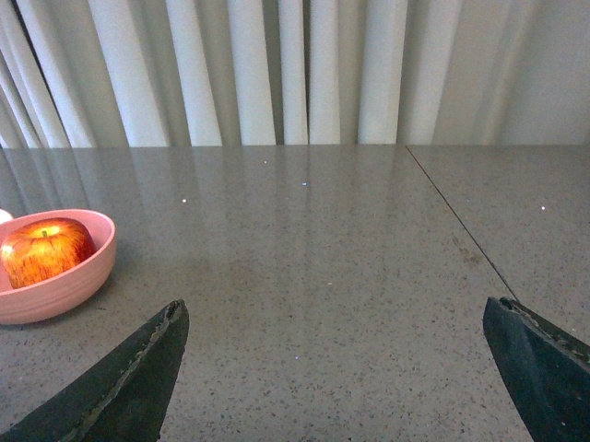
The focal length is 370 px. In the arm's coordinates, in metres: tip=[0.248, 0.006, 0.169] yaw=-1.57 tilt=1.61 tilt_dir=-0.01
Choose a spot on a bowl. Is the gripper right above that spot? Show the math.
Bowl: at (43, 299)
Where the gripper would land: below the picture
Gap right in the picture ~ -0.204 m
Gap up in the picture ~ 0.141 m
Picture right, in the arm's axes = (cos(yaw), sin(yaw)) = (cos(-1.57), sin(-1.57)) = (0.001, -1.000)
Picture up, in the arm's axes = (-sin(yaw), cos(yaw)) = (1.000, 0.001)
Move = gap right * picture right + gap up * picture up = -0.204 * (0.001, -1.000) + 0.141 * (1.000, 0.001) = (0.141, 0.204) m
Goal = tip + move = (0.248, 0.006) + (0.141, 0.204) = (0.389, 0.210) m
Distance to move = sqrt(0.141**2 + 0.204**2) = 0.248 m
Lined up (within 0.02 m)? 0.248 >= 0.02, so no
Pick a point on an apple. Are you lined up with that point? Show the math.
Apple: at (50, 246)
Where the gripper would land: below the picture
Gap right in the picture ~ -0.215 m
Gap up in the picture ~ 0.182 m
Picture right, in the arm's axes = (cos(yaw), sin(yaw)) = (cos(-1.57), sin(-1.57)) = (0.001, -1.000)
Picture up, in the arm's axes = (-sin(yaw), cos(yaw)) = (1.000, 0.001)
Move = gap right * picture right + gap up * picture up = -0.215 * (0.001, -1.000) + 0.182 * (1.000, 0.001) = (0.182, 0.215) m
Goal = tip + move = (0.248, 0.006) + (0.182, 0.215) = (0.430, 0.221) m
Distance to move = sqrt(0.182**2 + 0.215**2) = 0.282 m
Lined up (within 0.02 m)? 0.282 >= 0.02, so no
